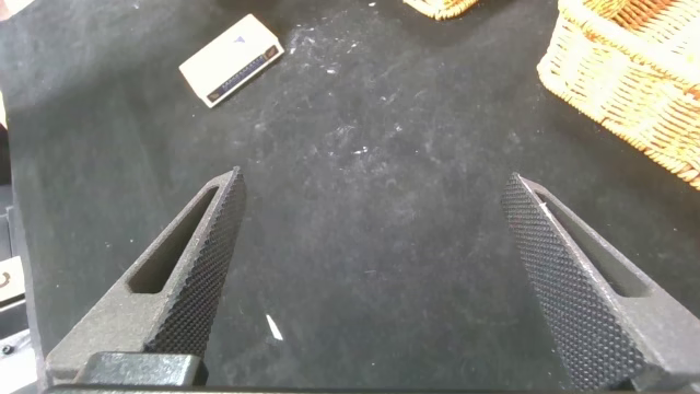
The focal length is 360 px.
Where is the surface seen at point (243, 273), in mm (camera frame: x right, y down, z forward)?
(-80, 56, 273)

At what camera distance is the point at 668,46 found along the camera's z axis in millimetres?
258

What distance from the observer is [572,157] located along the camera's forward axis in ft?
0.809

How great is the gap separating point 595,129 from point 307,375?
262 mm

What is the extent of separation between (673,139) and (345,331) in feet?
0.771

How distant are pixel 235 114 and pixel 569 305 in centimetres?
32.7

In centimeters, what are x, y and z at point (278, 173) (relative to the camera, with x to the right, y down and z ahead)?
(-5.9, -2.3, 30.5)

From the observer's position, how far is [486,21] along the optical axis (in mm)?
318

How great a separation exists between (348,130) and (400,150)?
0.167 feet

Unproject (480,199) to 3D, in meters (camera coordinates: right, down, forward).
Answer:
(0.094, -0.001, 0.251)

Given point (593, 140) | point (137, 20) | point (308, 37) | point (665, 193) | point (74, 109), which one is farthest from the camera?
point (137, 20)

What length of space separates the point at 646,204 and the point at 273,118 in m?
0.292

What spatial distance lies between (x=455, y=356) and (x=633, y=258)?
0.401 feet

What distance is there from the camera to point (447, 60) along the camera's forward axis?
1.017 ft

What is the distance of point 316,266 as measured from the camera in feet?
0.856

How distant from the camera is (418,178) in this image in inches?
10.61

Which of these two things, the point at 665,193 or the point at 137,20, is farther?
the point at 137,20

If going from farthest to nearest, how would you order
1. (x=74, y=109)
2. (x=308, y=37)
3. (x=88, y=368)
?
(x=74, y=109), (x=308, y=37), (x=88, y=368)

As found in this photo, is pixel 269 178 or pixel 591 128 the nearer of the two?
pixel 591 128

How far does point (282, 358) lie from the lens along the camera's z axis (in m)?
0.239

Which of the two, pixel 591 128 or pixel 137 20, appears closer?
pixel 591 128

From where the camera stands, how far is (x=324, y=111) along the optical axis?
0.321 m

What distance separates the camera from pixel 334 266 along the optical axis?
25.8cm
